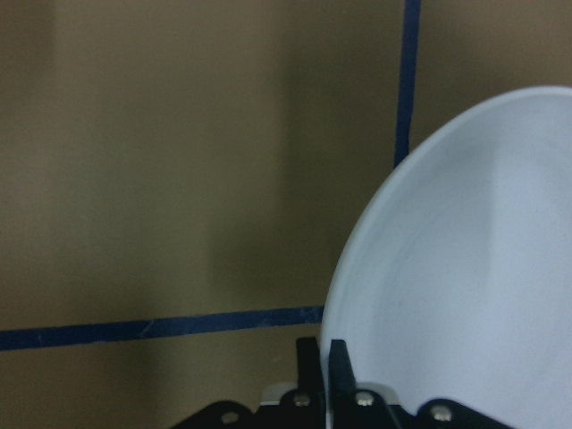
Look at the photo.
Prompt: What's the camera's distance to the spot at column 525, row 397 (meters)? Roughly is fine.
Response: It's roughly 0.21 meters from the lens.

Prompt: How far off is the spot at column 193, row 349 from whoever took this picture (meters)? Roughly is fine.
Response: About 0.22 meters.

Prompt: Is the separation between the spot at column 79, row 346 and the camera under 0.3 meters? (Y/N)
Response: Y.

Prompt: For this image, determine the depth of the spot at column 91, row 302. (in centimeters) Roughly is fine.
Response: 20 centimeters, roughly.

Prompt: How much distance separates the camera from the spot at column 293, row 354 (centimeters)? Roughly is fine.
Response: Estimated at 23 centimeters.

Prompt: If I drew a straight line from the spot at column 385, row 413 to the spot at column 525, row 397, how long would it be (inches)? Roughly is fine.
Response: Approximately 6 inches.

